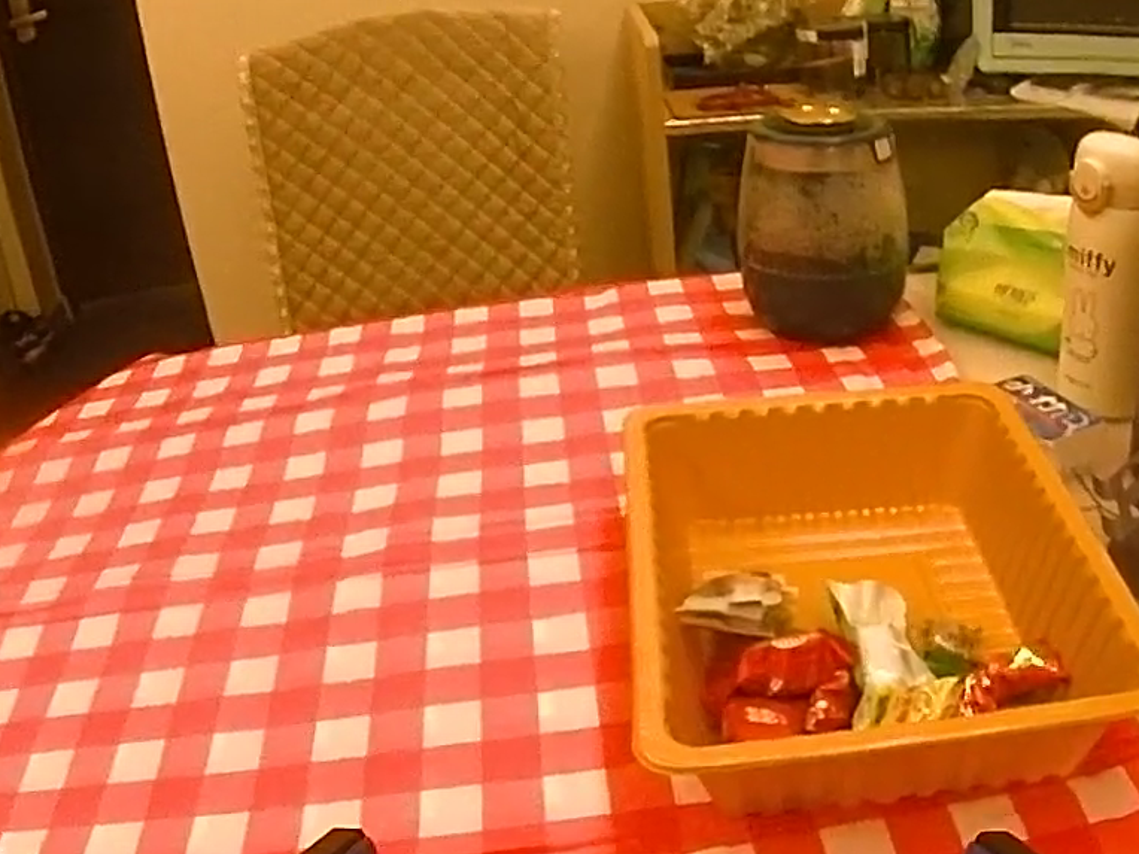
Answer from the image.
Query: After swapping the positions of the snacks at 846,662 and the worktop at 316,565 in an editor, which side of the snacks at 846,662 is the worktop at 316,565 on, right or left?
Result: Right.
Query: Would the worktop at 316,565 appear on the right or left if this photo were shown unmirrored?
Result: Left.
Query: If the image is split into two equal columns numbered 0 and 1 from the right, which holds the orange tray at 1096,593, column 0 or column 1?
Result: Column 0.
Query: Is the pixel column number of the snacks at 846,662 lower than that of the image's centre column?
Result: No.
